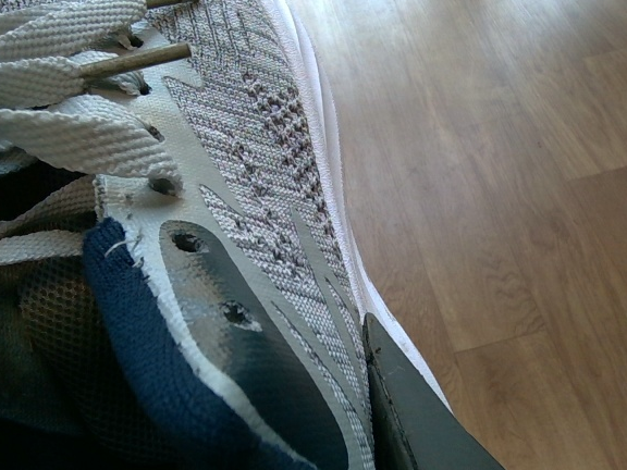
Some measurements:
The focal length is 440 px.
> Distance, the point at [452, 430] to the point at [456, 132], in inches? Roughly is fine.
around 24 inches
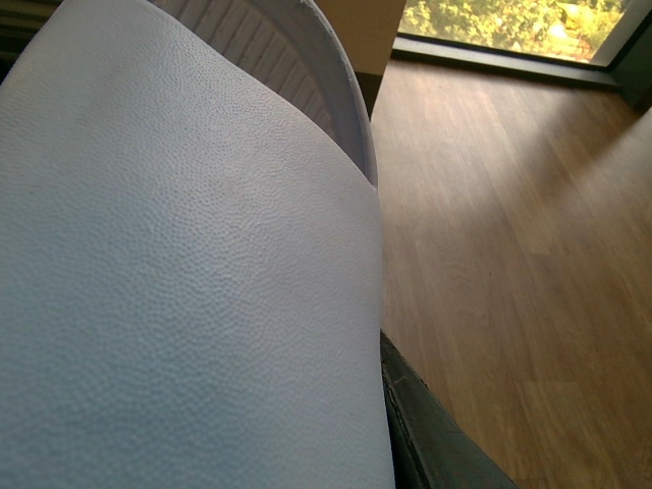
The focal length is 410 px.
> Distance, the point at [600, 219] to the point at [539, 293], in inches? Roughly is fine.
around 12 inches
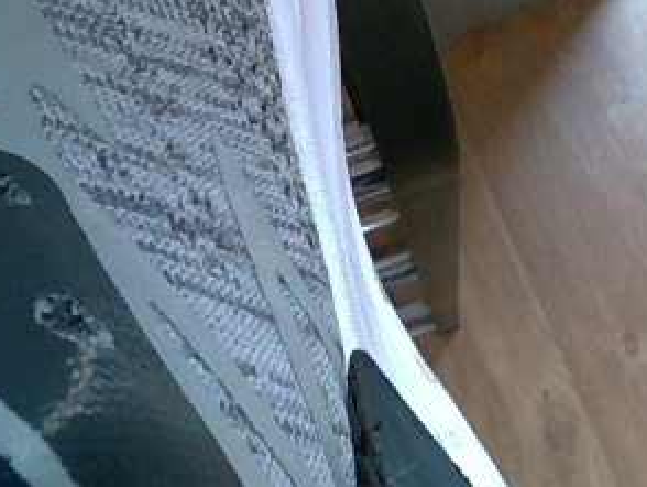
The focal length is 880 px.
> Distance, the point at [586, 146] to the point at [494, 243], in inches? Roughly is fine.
around 4 inches
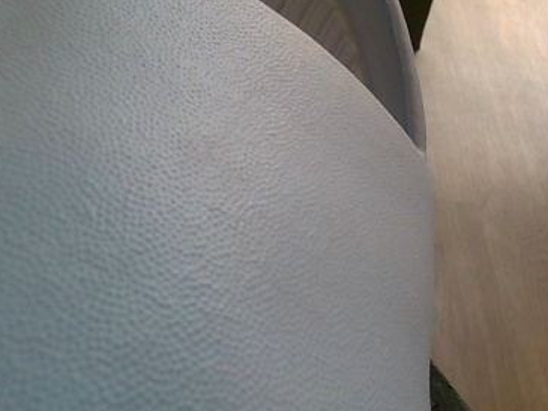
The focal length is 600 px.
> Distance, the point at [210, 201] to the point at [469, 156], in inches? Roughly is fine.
around 30 inches
